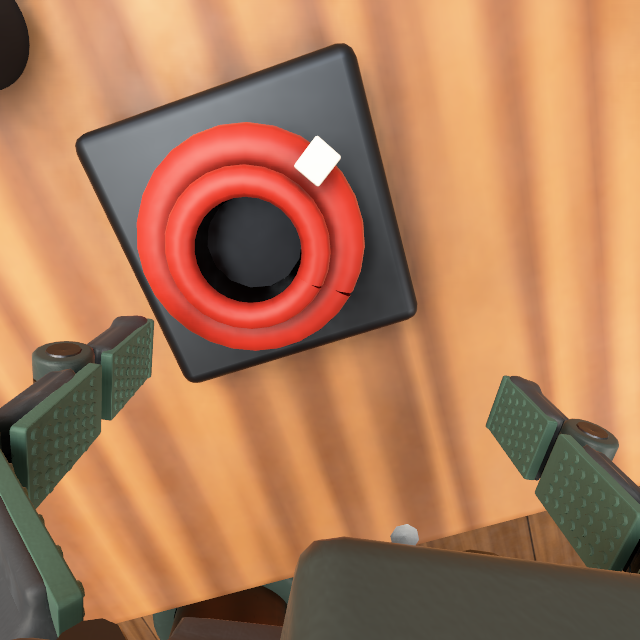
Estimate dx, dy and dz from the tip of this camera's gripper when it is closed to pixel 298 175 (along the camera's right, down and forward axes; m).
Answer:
(-0.012, -0.080, 0.000)

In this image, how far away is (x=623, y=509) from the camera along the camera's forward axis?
0.351 ft

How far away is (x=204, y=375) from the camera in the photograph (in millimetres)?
241

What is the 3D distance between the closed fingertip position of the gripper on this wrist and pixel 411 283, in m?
0.085

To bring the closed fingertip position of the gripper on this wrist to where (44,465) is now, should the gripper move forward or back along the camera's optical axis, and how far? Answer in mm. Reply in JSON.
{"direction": "back", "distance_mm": 69}

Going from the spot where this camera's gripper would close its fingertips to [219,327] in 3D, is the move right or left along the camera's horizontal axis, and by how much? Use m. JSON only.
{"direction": "left", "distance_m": 0.049}

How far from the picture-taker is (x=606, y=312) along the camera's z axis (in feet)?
0.870

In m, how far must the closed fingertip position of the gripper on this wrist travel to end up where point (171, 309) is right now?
0.077

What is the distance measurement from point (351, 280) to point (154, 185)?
0.090m

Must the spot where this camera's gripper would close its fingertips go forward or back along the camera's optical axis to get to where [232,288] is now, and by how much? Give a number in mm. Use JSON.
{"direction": "forward", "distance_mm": 52}

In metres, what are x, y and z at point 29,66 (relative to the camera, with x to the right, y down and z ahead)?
(-0.143, -0.125, 0.210)

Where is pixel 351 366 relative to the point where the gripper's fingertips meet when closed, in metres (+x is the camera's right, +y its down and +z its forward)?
(0.017, 0.008, 0.102)

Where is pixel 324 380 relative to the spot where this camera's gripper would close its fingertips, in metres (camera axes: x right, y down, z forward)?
(0.000, 0.017, 0.104)

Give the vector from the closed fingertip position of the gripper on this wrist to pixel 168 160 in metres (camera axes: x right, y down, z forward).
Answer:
(-0.064, -0.085, -0.001)

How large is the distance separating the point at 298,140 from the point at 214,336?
0.091 m

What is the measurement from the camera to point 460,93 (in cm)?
22.0

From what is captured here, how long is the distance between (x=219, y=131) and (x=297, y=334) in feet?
0.294

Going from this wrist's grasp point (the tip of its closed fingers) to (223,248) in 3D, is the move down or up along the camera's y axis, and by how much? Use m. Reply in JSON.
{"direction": "up", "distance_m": 0.055}

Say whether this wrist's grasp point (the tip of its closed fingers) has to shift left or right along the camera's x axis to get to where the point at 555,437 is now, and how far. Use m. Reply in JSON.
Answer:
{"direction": "right", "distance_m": 0.076}

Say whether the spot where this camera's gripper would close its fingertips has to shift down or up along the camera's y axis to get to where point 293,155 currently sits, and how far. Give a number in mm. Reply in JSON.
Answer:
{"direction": "up", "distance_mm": 87}
